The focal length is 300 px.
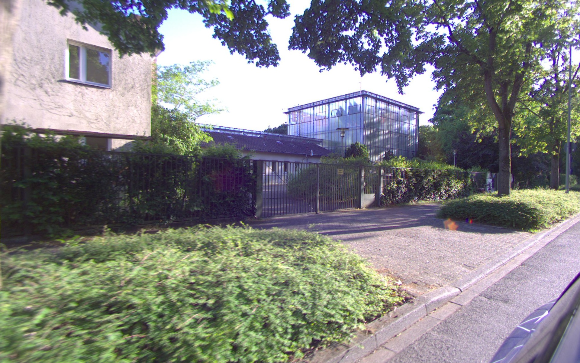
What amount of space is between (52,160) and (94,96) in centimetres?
606

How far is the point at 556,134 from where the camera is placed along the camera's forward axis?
17.5 metres

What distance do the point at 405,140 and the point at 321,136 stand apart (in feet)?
42.0

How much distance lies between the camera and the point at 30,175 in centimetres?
541

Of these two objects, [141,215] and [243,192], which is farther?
[243,192]

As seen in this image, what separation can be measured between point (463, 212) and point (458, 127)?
26.0m

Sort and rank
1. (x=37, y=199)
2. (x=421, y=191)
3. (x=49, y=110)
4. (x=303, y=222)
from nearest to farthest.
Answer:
(x=37, y=199), (x=303, y=222), (x=49, y=110), (x=421, y=191)

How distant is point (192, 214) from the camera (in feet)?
24.4

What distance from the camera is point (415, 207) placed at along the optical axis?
12762mm

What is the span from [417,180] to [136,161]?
41.5ft

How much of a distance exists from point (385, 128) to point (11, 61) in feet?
141

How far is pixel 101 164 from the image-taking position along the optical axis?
20.1 feet

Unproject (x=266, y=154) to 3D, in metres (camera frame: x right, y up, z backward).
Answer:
(-2.04, 2.36, -30.66)

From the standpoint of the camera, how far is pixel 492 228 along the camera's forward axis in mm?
8214

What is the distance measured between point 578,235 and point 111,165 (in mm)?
11607

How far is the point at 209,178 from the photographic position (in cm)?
774

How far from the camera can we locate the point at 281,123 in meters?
73.2

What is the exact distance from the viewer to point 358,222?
8.75 metres

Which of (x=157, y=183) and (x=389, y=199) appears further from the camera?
(x=389, y=199)

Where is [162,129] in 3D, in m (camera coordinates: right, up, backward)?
(-5.13, 1.94, -12.43)

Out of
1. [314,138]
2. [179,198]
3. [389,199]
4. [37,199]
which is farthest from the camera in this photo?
[314,138]

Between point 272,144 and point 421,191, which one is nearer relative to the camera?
point 421,191

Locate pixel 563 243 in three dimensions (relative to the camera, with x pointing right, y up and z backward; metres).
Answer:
(6.32, -1.43, -6.84)
